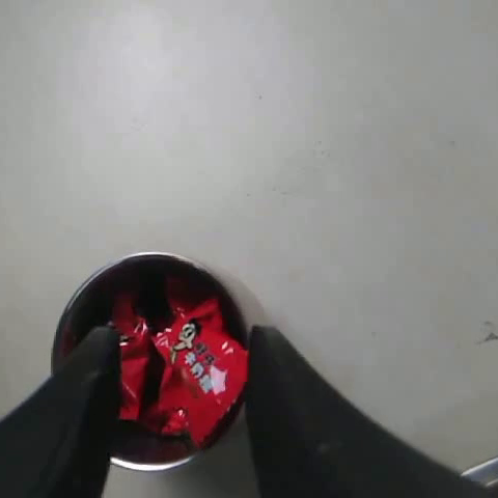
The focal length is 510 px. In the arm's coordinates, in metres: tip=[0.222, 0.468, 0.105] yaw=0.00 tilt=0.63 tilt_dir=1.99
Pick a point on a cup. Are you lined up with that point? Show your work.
Cup: pixel (148, 258)
Where the gripper would land if lowered vertically: (225, 356)
Error right in the image: about -0.025 m
Error up in the image: about 0.032 m
Image right, in the arm's axes = (cos(yaw), sin(yaw)) = (cos(0.00), sin(0.00)) = (1.000, 0.000)
Image up, in the arm's axes = (-sin(yaw), cos(yaw)) = (0.000, 1.000)
Move = error right * image right + error up * image up = -0.025 * (1.000, 0.000) + 0.032 * (0.000, 1.000) = (-0.025, 0.032) m
Goal = tip + move = (0.222, 0.468) + (-0.025, 0.032) = (0.197, 0.500) m
Length of the move = sqrt((-0.025)^2 + 0.032^2) = 0.041 m
Lined up (within 0.02 m)? 0.041 >= 0.02, so no
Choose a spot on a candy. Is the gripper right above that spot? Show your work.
Candy: pixel (201, 377)
Where the gripper would land if lowered vertically: (225, 356)
Error right in the image: about -0.008 m
Error up in the image: about -0.007 m
Image right, in the arm's axes = (cos(yaw), sin(yaw)) = (cos(0.00), sin(0.00)) = (1.000, 0.000)
Image up, in the arm's axes = (-sin(yaw), cos(yaw)) = (0.000, 1.000)
Move = error right * image right + error up * image up = -0.008 * (1.000, 0.000) + (-0.007) * (0.000, 1.000) = (-0.008, -0.007) m
Goal = tip + move = (0.222, 0.468) + (-0.008, -0.007) = (0.214, 0.461) m
Length of the move = sqrt((-0.008)^2 + (-0.007)^2) = 0.011 m
Lined up (within 0.02 m)? 0.011 < 0.02, so yes
